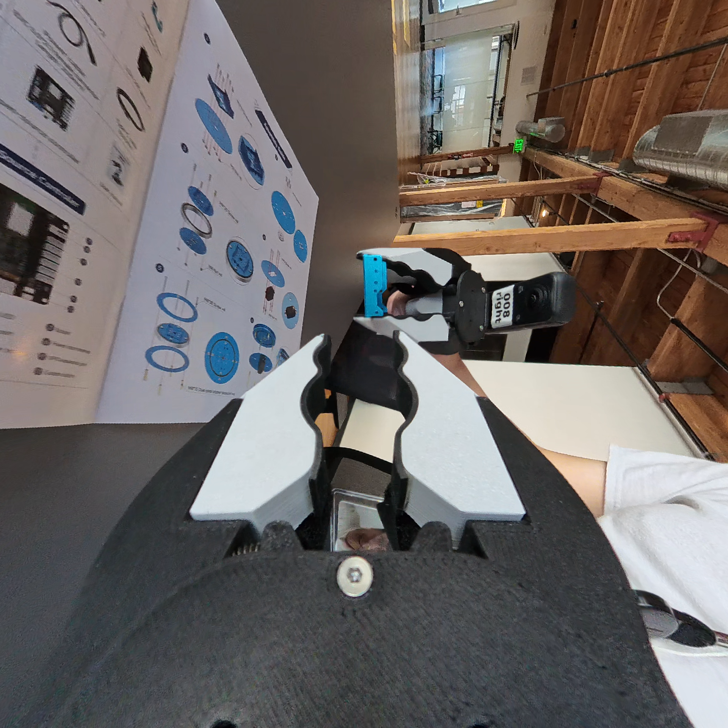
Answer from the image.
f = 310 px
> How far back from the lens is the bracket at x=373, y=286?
About 0.21 m from the camera.
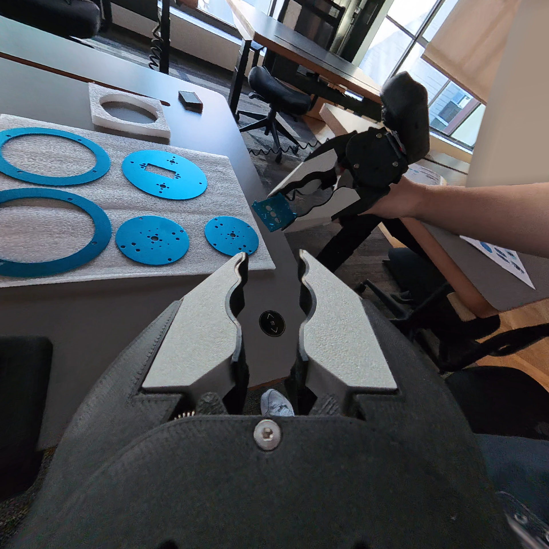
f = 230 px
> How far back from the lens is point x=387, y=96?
About 0.20 m from the camera.
